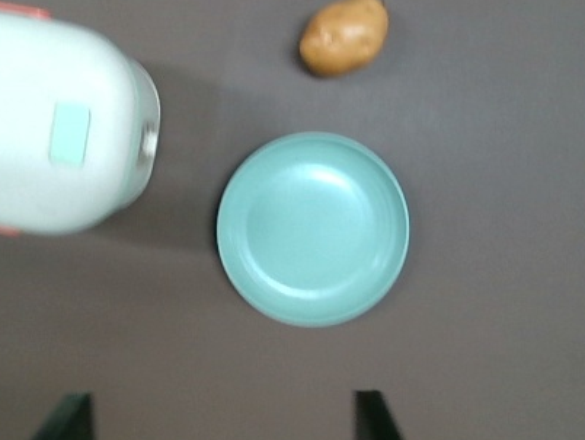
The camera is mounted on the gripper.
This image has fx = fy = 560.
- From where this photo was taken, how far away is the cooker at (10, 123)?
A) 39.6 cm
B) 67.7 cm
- A
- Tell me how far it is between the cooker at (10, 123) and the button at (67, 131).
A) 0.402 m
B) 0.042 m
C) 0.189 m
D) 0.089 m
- B
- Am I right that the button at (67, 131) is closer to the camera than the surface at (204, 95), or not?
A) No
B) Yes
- B
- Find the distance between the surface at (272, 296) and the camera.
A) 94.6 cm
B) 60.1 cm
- B
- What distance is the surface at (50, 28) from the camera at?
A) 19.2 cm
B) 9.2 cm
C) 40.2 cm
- C
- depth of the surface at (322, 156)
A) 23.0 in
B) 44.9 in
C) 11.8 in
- A
